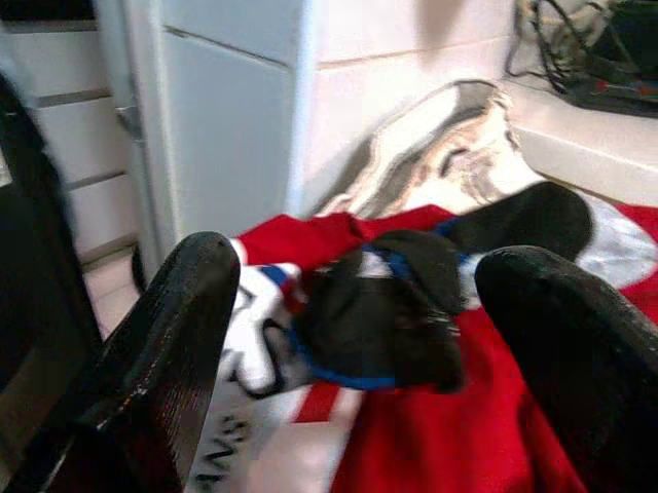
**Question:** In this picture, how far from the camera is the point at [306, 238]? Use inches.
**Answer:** 8

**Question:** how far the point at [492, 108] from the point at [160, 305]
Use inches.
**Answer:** 12

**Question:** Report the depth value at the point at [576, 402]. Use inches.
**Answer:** 3

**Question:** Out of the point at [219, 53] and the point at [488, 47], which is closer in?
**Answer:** point at [219, 53]

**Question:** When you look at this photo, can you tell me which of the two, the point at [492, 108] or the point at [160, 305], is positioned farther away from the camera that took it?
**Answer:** point at [492, 108]

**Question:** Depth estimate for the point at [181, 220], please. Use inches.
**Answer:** 16

